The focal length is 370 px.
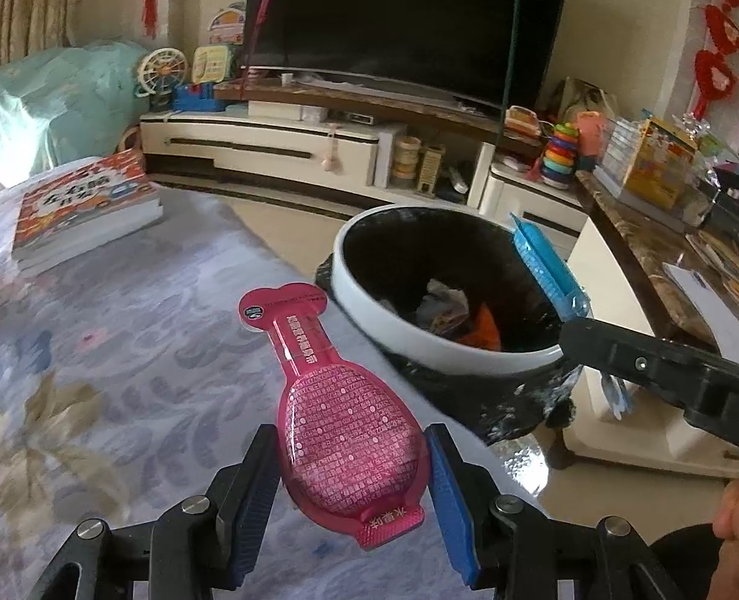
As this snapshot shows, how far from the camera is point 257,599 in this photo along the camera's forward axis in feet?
0.368

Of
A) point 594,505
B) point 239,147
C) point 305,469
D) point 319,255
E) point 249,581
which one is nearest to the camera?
point 305,469

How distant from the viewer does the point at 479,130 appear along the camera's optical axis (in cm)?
113.9

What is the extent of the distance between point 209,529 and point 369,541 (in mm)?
43

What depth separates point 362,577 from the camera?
0.127m

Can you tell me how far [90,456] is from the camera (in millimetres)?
141

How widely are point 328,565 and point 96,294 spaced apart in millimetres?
247

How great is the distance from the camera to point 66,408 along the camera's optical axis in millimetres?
156

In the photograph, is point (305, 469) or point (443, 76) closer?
point (305, 469)

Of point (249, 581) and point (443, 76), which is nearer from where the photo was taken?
point (249, 581)

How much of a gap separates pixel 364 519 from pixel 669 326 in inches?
22.42

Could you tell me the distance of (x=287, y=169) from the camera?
4.475 ft

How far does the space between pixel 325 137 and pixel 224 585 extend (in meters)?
1.368

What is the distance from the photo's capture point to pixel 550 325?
0.959ft

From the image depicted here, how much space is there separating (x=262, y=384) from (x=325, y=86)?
1.370m

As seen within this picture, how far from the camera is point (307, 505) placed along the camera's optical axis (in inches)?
3.50

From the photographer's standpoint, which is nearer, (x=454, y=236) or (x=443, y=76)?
(x=454, y=236)

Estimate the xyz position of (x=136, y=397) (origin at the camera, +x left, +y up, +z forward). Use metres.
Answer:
(0.129, -0.051, 0.174)

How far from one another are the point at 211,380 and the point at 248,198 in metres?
1.343

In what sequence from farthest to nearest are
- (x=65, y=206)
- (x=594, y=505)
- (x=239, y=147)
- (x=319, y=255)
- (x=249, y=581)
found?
(x=239, y=147)
(x=319, y=255)
(x=594, y=505)
(x=65, y=206)
(x=249, y=581)

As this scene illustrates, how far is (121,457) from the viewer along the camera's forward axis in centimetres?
14.6

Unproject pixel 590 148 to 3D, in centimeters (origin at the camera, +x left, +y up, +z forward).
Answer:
(-75.5, 53.9, 105.5)

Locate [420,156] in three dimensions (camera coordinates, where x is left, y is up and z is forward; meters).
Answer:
(-0.188, 0.528, 1.306)
